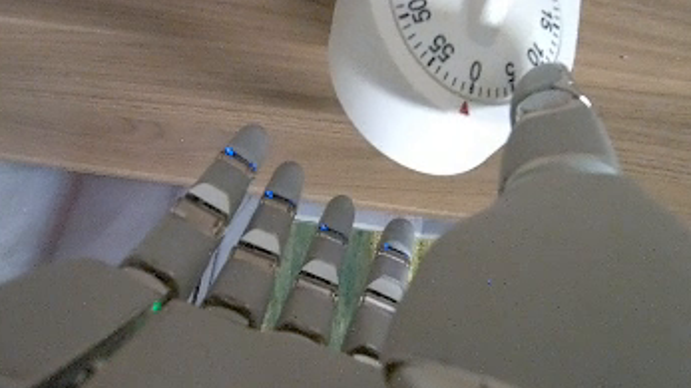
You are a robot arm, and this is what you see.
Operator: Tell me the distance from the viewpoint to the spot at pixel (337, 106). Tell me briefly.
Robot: Somewhere near 0.287 meters.
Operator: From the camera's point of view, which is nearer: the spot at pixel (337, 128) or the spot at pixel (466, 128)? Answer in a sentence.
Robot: That's the spot at pixel (466, 128).
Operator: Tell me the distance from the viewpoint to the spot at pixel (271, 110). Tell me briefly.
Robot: 0.297 meters, roughly.
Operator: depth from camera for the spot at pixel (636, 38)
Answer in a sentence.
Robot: The spot at pixel (636, 38) sits about 0.216 meters away.
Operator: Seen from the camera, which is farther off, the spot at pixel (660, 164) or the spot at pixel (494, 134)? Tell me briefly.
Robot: The spot at pixel (660, 164).
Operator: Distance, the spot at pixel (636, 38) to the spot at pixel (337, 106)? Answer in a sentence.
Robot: They're about 0.156 meters apart.
